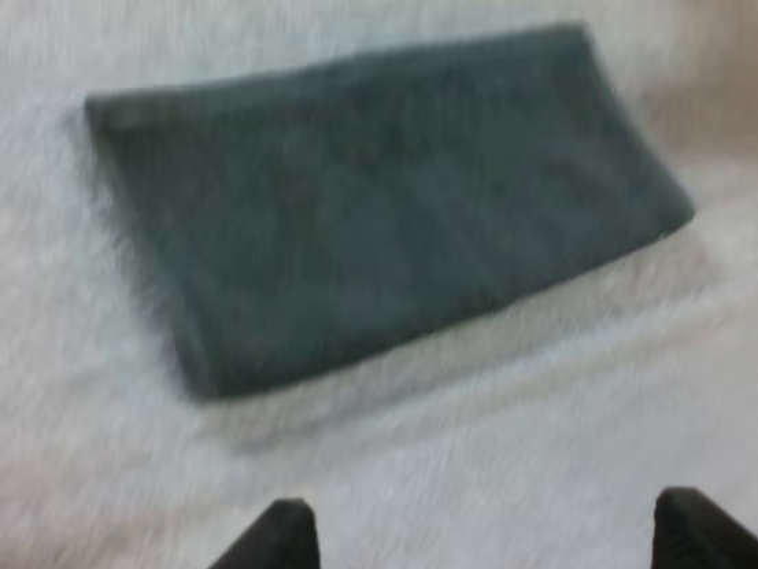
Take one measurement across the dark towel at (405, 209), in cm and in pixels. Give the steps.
Actual size ≈ 14.3 cm
Edges: (353, 60), (446, 327)
Size in pixels = √((446 - 353)² + (327 - 60)²) = 283 px
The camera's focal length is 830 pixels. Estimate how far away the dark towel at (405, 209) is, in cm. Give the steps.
Distance = focal length × actual size / size in pixels = 830 × 14.3 / 283 = 41.9 cm
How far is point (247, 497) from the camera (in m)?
0.338
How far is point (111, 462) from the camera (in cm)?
31.9
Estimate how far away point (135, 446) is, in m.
0.324
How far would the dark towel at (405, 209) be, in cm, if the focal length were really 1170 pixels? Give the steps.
Distance = focal length × actual size / size in pixels = 1170 × 14.3 / 283 = 59.1 cm
